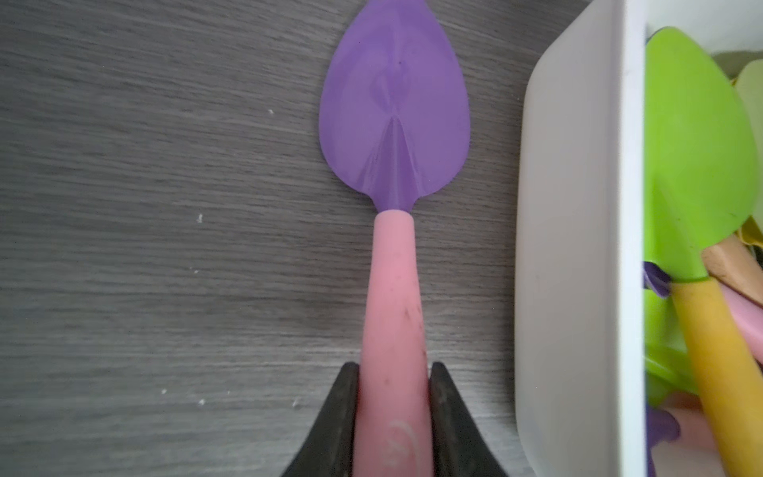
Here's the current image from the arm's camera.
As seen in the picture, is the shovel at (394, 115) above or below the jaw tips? above
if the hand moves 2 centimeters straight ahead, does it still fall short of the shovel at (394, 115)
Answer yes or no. yes
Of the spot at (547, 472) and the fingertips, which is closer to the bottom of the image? the spot at (547, 472)
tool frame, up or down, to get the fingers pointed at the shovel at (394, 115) up
